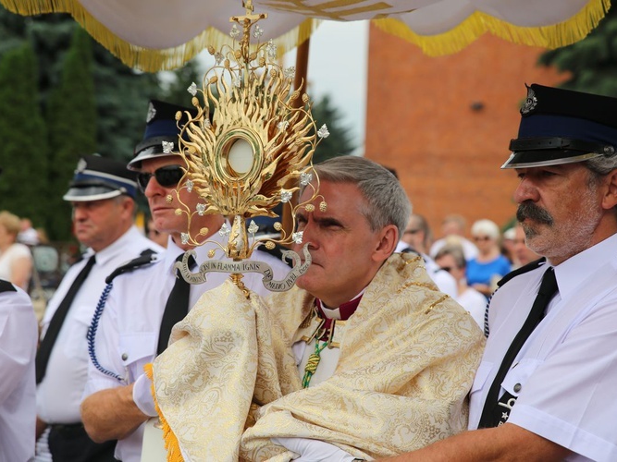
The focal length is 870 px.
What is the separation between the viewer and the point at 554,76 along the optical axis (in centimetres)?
2228

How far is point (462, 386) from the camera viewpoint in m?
2.87

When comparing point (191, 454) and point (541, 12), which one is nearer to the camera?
point (191, 454)

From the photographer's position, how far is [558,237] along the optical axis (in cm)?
293

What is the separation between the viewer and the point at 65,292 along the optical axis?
5696mm

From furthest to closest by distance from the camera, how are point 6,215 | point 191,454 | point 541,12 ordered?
point 6,215, point 541,12, point 191,454

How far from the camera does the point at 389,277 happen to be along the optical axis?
125 inches

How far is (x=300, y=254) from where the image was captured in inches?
127

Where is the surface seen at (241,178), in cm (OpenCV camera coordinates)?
(-21, -16, 271)

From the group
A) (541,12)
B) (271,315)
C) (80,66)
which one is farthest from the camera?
(80,66)

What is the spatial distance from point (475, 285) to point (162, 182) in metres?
6.18

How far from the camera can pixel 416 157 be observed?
27115 millimetres

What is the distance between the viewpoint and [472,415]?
2.91 m

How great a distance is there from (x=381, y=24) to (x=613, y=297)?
2.25 metres

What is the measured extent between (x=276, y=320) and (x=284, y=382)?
0.97 ft

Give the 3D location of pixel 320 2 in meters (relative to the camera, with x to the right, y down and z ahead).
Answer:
(0.05, -0.90, 3.43)

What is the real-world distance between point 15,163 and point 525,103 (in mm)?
23834

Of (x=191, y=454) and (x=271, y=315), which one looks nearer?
(x=191, y=454)

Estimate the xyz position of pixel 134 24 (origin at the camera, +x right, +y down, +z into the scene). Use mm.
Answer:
(-782, -930, 3928)

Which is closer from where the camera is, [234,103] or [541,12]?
[234,103]

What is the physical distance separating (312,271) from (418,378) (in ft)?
1.81

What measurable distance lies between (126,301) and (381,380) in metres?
1.43

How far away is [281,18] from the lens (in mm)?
4134
